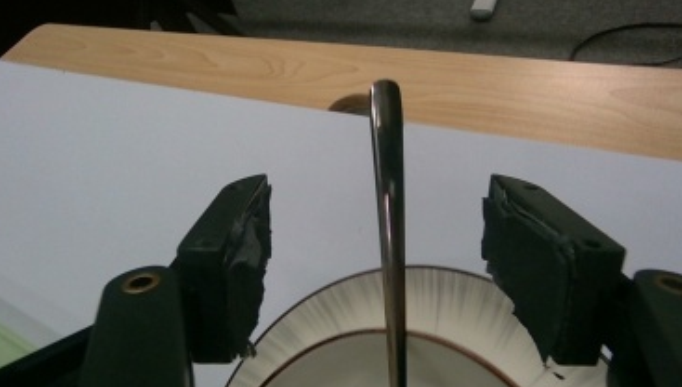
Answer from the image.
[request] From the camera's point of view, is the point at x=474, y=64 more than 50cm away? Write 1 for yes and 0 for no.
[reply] 0
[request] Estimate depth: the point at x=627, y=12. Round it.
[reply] Around 118cm.
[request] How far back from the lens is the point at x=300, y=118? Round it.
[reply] Around 32cm.
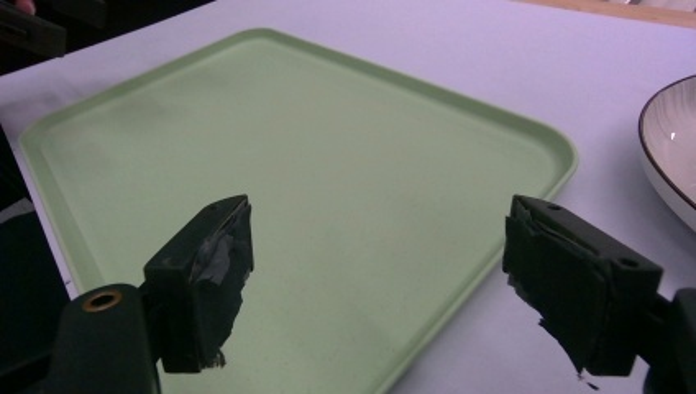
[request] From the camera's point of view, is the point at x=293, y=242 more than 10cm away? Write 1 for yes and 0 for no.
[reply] 1
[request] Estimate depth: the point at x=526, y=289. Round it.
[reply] Around 9cm.
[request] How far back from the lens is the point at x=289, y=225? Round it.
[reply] Around 22cm.
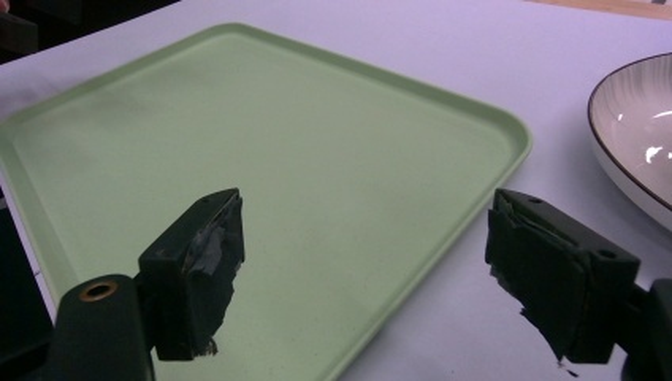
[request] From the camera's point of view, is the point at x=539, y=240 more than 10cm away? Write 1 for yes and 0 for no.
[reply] 0
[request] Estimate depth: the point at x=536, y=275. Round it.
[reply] Around 8cm.
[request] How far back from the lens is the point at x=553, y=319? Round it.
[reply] Around 7cm.
